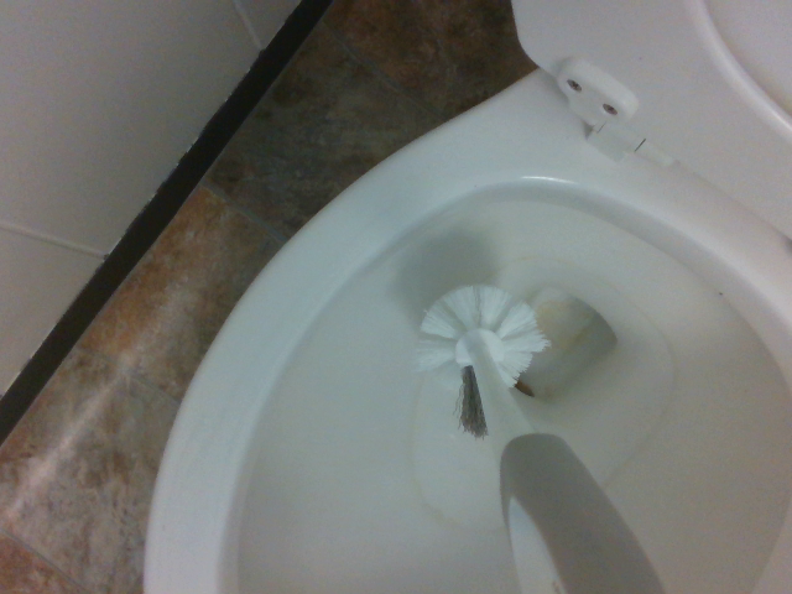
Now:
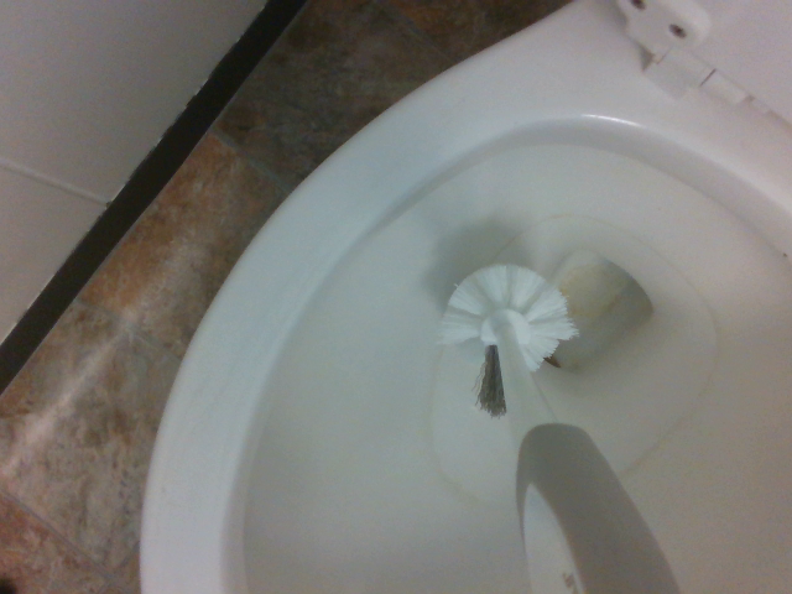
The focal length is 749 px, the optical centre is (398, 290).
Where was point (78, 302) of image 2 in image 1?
[77, 349]
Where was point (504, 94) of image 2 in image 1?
[464, 161]
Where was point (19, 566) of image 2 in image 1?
out of view
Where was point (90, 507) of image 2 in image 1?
[92, 546]
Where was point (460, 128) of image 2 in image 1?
[427, 192]
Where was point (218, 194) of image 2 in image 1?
[209, 242]
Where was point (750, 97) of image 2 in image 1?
[677, 161]
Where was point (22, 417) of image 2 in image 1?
[26, 461]
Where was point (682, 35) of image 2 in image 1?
[614, 112]
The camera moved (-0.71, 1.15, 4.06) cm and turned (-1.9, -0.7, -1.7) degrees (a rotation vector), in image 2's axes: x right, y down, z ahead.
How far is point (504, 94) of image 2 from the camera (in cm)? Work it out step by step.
Match in image 1: (464, 161)
Lens distortion: small
Without the rotation = (464, 161) rotated by (1.9, 0.7, 1.7) degrees = (478, 137)
Disparity in y = 137 - 94 = 43 px
Pixels from centre = 137 - 290 = -153 px
Depth = (focal length * move down - pixels from centre * move ahead) / disparity = (749 * 1.15 - (-153) * 4.06) / 43 = (861.35 - (-621.18)) / 43 = 1482.53 / 43 = 34.5 cm
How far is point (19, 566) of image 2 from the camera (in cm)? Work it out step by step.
Match in image 1: out of view, so can't triangulate
Depth by eye: about 72.0 cm
